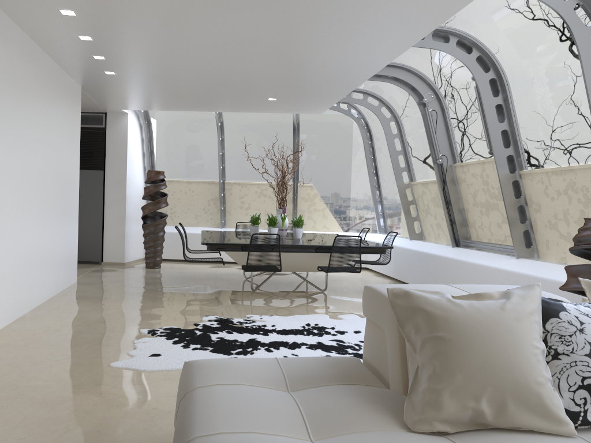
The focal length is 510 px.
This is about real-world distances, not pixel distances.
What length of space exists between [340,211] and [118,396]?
26.4 feet

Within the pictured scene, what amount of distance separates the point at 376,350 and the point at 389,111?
22.7ft

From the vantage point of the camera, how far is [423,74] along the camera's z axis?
7.08 metres

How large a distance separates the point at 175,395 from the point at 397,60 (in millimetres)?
5318

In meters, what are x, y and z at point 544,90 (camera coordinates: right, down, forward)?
(2.53, -1.33, 5.21)

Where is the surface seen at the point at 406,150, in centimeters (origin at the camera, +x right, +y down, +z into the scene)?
(191, -123, 881)

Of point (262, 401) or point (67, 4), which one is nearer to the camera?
point (262, 401)

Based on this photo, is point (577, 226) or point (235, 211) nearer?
point (577, 226)

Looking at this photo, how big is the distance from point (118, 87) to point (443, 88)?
4682mm

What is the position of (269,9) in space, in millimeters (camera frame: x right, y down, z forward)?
(-223, -1800, 4344)

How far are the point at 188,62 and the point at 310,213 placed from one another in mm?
5345

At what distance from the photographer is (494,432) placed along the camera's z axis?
1.76 metres

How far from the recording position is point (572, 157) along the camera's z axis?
507cm

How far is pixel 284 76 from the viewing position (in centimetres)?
656

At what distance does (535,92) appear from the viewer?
5.35m

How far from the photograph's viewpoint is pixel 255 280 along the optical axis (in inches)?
335

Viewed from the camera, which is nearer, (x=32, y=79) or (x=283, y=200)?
(x=32, y=79)

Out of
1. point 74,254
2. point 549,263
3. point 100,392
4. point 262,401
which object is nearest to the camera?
point 262,401

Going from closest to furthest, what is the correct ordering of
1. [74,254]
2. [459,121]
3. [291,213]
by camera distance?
[459,121], [74,254], [291,213]

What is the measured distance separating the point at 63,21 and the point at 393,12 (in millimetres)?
3044

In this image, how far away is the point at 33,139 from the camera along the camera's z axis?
554 cm

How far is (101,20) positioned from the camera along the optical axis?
4.75 meters

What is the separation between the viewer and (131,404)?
311cm
